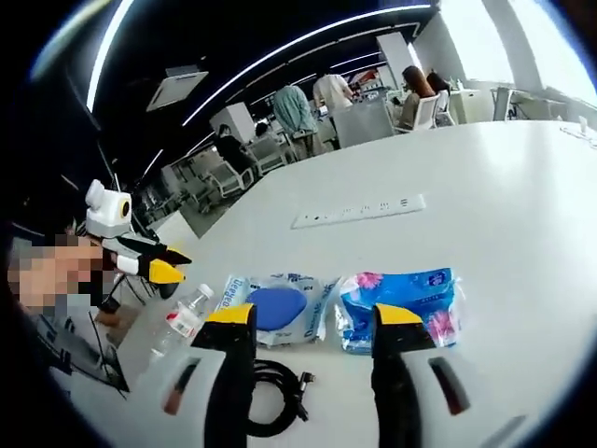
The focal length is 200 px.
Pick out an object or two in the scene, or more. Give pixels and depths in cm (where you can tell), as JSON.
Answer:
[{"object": "blue tissue pack", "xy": [400, 296], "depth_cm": 20.7}, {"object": "coiled black cable", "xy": [271, 397]}, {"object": "small water bottle", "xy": [183, 321]}, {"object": "round white table", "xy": [505, 204]}, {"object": "white power strip", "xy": [359, 210], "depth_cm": 41.0}]

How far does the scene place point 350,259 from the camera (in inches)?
12.05

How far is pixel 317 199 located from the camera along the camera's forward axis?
0.542 meters

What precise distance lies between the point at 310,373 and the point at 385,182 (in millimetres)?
441

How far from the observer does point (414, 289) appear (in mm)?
207

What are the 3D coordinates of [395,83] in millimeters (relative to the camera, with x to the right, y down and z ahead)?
(2300, -3649, 4048)

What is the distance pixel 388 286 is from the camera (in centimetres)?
22.5

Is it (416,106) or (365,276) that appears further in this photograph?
(416,106)

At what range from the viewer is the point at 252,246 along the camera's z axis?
0.468 m

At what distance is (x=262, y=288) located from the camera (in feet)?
1.015

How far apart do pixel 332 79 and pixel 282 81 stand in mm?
3335

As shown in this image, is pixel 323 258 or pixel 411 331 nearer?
pixel 411 331

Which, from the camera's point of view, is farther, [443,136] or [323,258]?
[443,136]

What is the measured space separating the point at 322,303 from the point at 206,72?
3.679 meters

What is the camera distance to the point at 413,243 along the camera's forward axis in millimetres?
273

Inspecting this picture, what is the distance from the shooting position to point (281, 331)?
0.227 meters

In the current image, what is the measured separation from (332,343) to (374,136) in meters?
1.511

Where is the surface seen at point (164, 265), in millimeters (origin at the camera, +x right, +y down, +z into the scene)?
(-178, 58, 187)
